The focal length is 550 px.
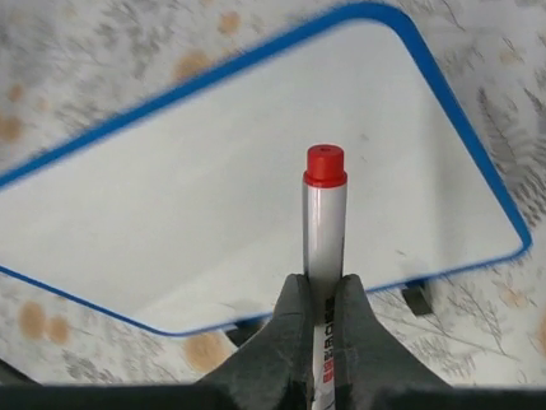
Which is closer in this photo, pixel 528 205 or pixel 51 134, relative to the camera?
pixel 528 205

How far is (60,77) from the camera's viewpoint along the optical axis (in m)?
0.58

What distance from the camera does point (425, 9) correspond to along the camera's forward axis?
0.39 metres

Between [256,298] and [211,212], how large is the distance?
0.343 ft

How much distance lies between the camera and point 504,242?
1.008 ft

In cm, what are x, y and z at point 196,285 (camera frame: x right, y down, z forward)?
(-5.2, 5.6, 38.7)

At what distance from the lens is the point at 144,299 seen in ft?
1.34

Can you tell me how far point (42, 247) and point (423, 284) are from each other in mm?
236

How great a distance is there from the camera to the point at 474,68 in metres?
0.37

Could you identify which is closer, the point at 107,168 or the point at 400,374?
the point at 400,374

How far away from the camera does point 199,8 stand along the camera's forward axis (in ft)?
1.62

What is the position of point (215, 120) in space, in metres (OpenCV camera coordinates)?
(-0.023, -0.035, 0.232)

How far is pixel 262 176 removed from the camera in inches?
10.70

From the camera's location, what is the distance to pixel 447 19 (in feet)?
1.25

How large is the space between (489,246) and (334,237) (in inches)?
8.58

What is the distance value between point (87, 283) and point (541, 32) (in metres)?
0.35

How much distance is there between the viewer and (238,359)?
3.46 inches

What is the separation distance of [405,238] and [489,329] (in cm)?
10.3

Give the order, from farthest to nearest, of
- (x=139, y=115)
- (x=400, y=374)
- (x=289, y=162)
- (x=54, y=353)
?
(x=54, y=353) > (x=289, y=162) > (x=139, y=115) > (x=400, y=374)

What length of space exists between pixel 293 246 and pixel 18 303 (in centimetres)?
38.5

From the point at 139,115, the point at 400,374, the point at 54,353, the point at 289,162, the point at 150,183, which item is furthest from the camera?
the point at 54,353

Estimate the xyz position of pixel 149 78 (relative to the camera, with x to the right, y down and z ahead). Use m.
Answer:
(-0.111, -0.116, 0.519)

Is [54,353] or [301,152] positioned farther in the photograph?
[54,353]
